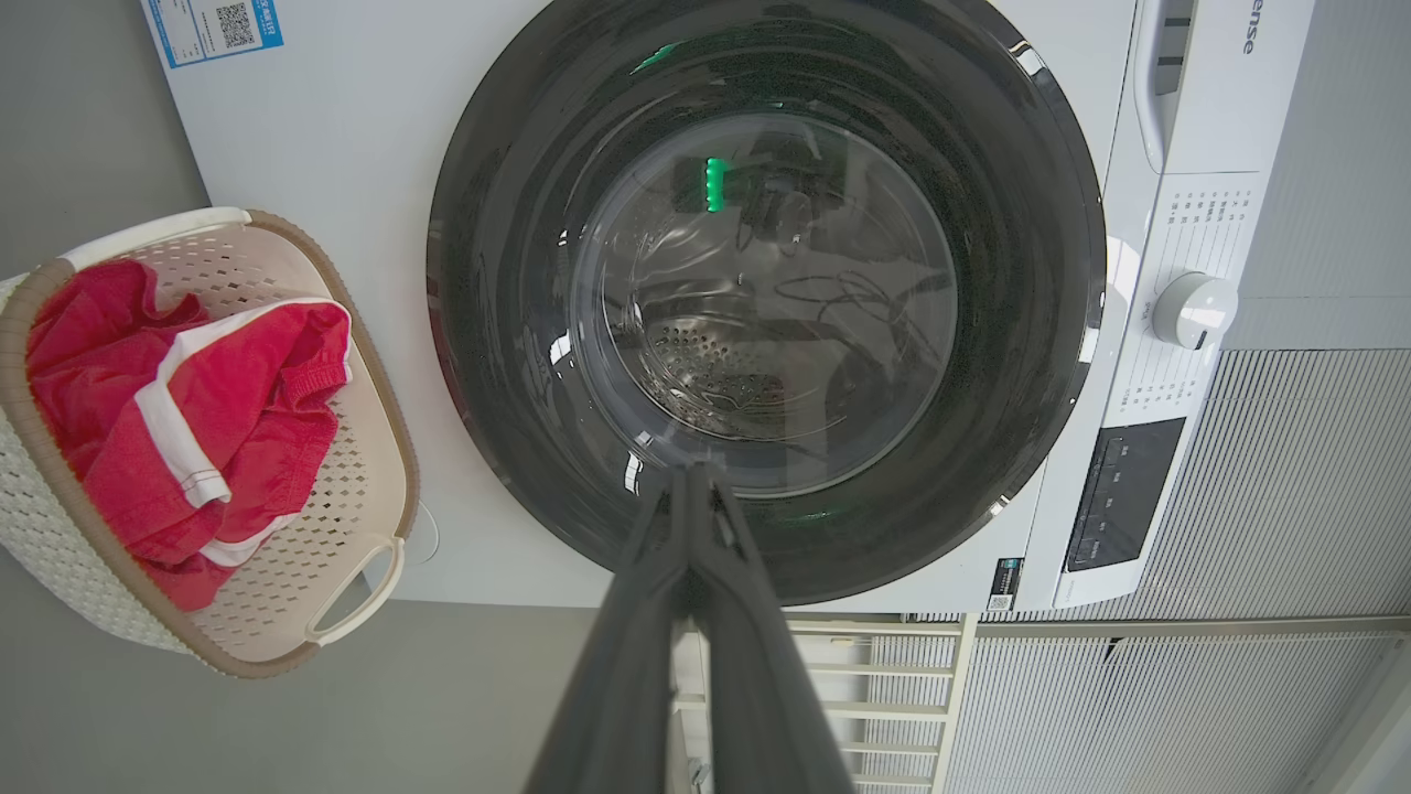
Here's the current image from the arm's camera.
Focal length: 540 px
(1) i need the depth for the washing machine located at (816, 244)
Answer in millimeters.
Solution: approximately 432 millimeters
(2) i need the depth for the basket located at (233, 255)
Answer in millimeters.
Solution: approximately 368 millimeters
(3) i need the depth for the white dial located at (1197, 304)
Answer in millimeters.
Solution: approximately 410 millimeters
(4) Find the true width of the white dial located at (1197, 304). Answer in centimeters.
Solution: approximately 5.7 centimeters
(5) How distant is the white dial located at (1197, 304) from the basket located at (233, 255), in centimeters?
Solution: approximately 72.9 centimeters
